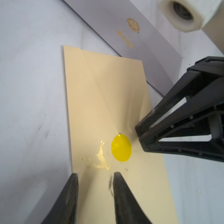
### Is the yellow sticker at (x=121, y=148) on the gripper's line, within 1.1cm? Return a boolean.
False

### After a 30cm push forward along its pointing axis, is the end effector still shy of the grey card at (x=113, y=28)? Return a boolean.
False

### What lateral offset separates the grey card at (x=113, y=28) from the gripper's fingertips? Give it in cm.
Right 2.3cm.

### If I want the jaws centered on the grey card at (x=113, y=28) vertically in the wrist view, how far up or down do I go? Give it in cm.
Up 10.2cm.

